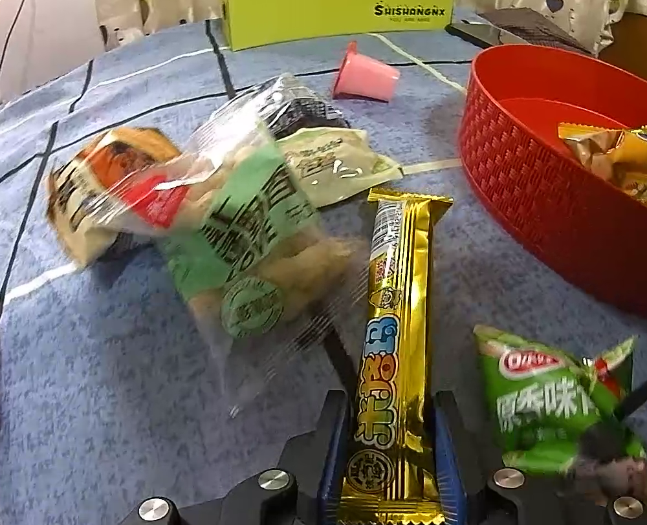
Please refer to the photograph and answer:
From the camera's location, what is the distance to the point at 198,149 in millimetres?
145

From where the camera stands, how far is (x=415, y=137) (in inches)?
9.23

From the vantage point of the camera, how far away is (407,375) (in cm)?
10.9

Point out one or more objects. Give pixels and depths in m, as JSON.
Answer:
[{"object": "blue checked tablecloth", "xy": [98, 386], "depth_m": 0.134}, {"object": "long gold foil snack bar", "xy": [396, 348], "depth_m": 0.115}]

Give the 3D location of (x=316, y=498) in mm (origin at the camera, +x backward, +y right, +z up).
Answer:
(-70, -3, -47)

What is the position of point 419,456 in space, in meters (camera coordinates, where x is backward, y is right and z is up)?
(-0.097, 0.025, -0.053)

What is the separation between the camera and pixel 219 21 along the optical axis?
1.547 feet

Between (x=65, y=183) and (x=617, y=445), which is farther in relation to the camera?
(x=65, y=183)

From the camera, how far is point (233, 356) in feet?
0.438

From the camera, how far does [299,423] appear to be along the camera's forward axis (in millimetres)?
123

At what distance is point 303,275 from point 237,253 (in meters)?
0.023

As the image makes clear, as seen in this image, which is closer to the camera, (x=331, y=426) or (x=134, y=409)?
(x=331, y=426)

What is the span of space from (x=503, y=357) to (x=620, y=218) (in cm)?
7.4

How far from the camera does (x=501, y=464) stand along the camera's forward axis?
73mm

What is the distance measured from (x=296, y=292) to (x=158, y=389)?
0.211 feet

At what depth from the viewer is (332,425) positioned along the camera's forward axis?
97 millimetres

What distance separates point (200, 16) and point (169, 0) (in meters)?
0.080

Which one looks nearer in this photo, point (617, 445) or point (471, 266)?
point (617, 445)
